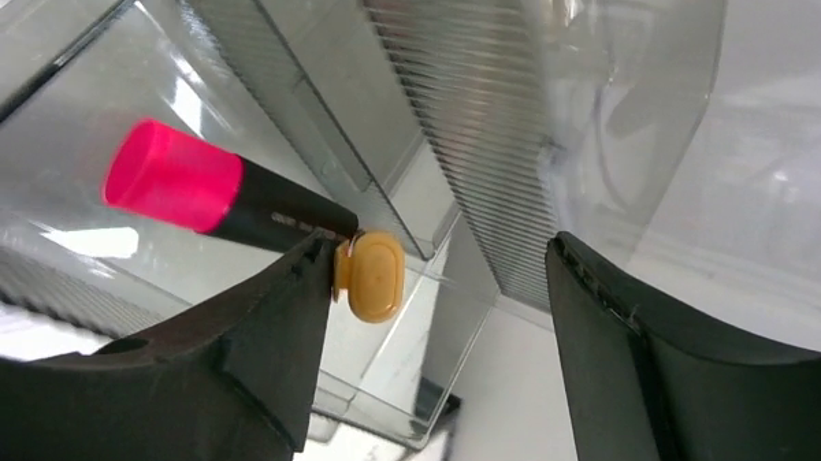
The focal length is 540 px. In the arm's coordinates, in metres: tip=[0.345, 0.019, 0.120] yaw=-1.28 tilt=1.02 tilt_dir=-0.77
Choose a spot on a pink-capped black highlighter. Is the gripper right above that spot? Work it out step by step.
Pink-capped black highlighter: pixel (205, 188)
Spot straight below the gripper: (280, 183)
Gap right in the image ≈ -0.027 m
Gap up in the image ≈ 0.010 m
Image right, in the arm's axes = (cos(yaw), sin(yaw)) = (cos(-1.28), sin(-1.28)) = (0.287, -0.958)
Image up, in the arm's axes = (-sin(yaw), cos(yaw)) = (0.958, 0.287)
Move = gap right · image right + gap up · image up = -0.027 · (0.287, -0.958) + 0.010 · (0.958, 0.287) = (0.002, 0.029) m
Target = tip + move = (0.345, 0.019) + (0.002, 0.029) = (0.347, 0.048) m
Length of the move = √(0.002² + 0.029²) = 0.029 m
Lined up (within 0.02 m)? 0.029 ≥ 0.02, so no
